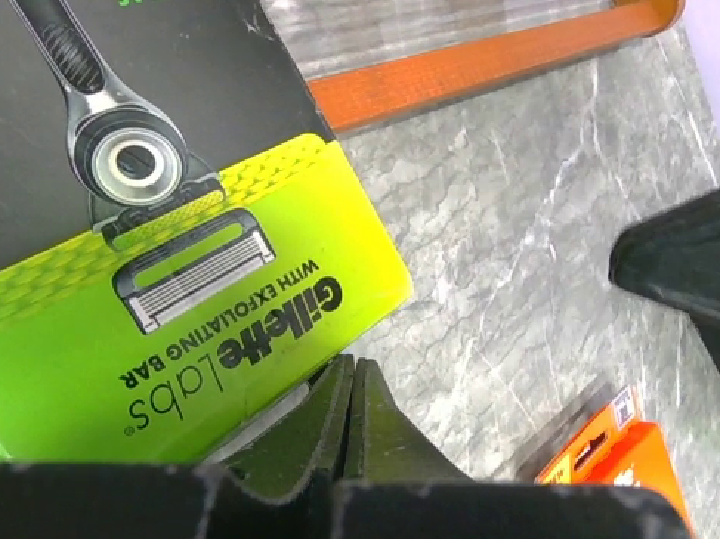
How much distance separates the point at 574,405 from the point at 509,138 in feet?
0.495

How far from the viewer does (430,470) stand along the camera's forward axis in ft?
0.253

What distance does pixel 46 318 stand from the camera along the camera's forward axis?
106mm

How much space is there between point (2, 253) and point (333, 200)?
0.070 meters

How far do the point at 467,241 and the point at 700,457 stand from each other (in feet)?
0.826

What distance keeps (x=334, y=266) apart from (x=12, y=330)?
0.220 feet

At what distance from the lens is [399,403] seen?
245 mm

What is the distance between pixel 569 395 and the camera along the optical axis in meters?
0.311

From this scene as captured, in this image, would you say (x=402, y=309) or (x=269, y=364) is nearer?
(x=269, y=364)

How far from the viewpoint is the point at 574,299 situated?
32.5 centimetres

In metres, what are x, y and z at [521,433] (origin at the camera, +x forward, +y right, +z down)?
(0.284, 0.081, 0.083)

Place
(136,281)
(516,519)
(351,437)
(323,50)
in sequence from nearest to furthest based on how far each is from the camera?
(516,519) → (351,437) → (136,281) → (323,50)

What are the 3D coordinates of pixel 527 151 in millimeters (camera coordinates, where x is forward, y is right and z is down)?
(320, 93, -65)

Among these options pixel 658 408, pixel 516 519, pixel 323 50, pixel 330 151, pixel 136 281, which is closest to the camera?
pixel 516 519

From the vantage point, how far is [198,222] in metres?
0.123

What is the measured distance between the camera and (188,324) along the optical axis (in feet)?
0.388

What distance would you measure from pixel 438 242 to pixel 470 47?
0.090 meters

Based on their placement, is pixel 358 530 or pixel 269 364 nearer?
pixel 358 530

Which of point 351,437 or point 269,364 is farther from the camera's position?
point 269,364

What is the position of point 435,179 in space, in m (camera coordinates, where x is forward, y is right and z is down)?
(0.276, 0.036, -0.043)

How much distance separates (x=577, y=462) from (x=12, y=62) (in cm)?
27.7

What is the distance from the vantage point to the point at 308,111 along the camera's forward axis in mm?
143

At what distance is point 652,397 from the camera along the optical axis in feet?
1.174
